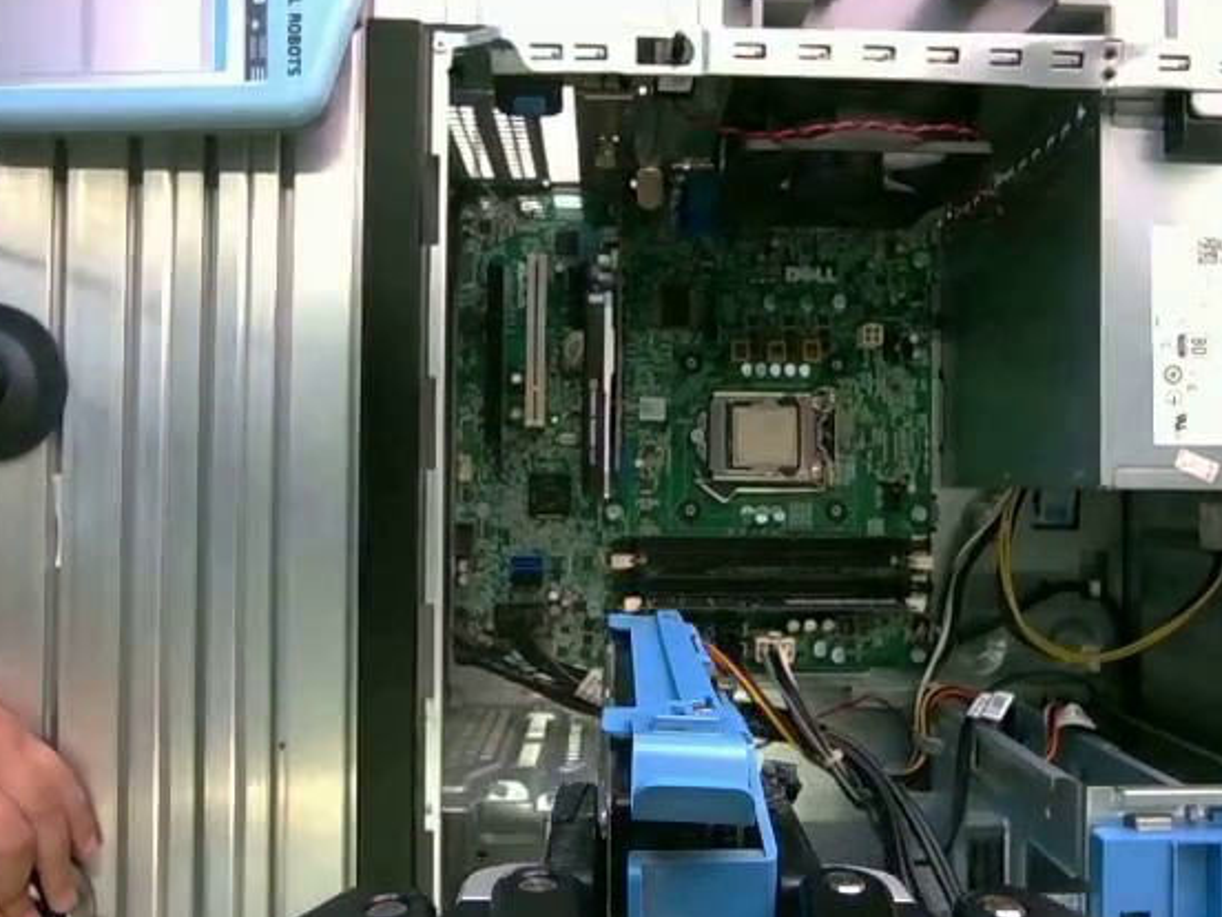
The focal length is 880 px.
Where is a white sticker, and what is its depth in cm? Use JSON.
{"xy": [1209, 273], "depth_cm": 31.0}
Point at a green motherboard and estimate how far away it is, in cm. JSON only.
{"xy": [682, 406], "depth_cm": 44.7}
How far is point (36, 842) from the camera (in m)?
0.423
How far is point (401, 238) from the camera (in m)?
0.290
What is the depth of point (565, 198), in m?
0.447
